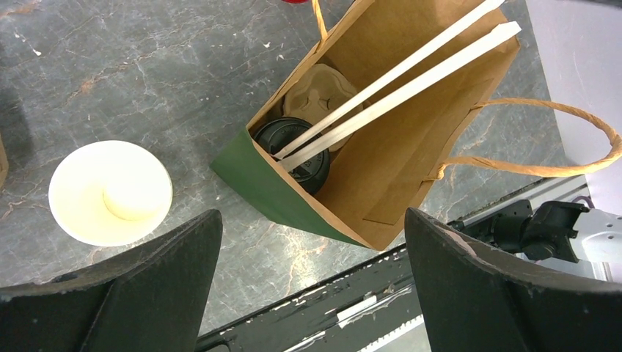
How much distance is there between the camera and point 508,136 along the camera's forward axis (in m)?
0.629

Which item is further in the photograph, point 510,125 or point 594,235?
point 510,125

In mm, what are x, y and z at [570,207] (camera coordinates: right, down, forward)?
(379, 46, 468)

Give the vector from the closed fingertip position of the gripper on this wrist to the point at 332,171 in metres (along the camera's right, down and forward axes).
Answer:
(0.022, -0.025, 0.229)

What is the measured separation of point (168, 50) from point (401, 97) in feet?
1.013

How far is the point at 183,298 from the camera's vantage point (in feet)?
0.345

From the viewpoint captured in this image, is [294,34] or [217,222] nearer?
[217,222]

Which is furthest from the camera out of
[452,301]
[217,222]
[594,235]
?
[594,235]

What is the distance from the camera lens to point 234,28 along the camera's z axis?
1.436 ft

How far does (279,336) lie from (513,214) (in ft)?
1.576

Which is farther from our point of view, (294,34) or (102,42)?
(294,34)

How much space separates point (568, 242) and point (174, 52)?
59.7 centimetres

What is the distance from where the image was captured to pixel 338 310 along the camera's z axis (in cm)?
46.8

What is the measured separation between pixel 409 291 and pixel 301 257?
197 millimetres

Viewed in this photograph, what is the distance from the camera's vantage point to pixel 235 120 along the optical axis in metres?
0.430

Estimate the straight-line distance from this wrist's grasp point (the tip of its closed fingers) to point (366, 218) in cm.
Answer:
9.7

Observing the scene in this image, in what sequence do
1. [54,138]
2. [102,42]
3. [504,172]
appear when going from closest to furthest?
[54,138] → [102,42] → [504,172]

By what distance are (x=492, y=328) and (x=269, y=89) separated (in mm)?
423

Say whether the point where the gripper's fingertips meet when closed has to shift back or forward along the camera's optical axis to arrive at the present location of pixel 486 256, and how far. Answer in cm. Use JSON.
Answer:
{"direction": "back", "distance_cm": 6.1}

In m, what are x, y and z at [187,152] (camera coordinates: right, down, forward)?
(-0.165, -0.031, 0.405)

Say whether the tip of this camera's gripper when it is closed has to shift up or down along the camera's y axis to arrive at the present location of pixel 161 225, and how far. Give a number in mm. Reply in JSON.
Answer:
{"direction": "down", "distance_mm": 41}

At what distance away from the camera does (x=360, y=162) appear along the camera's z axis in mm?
330

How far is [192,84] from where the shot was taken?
413 millimetres

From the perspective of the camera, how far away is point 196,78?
0.415 meters

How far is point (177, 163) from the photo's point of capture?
1.315 feet

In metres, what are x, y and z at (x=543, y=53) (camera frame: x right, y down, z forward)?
(0.510, -0.275, 0.702)

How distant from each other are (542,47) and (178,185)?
0.801 meters
